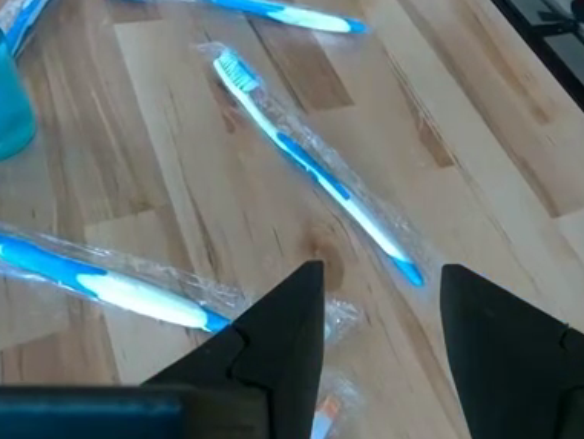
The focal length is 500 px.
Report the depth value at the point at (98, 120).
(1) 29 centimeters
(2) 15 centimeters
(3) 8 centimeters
(1) 29 centimeters

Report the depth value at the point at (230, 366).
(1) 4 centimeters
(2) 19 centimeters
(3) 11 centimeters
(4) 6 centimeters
(4) 6 centimeters

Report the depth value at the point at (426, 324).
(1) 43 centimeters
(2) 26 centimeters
(2) 26 centimeters

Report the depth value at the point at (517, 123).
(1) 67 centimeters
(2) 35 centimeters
(2) 35 centimeters

